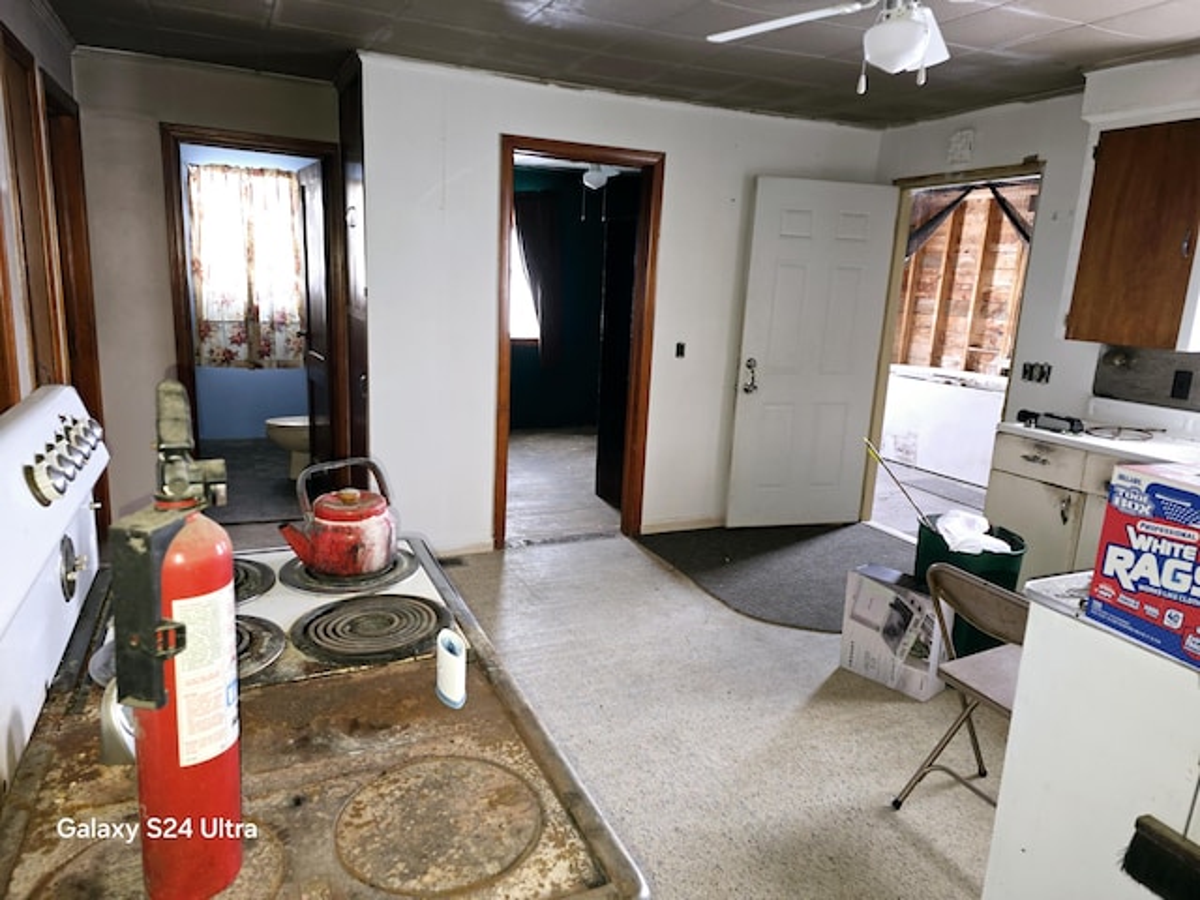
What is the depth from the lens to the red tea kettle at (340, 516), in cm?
150.2
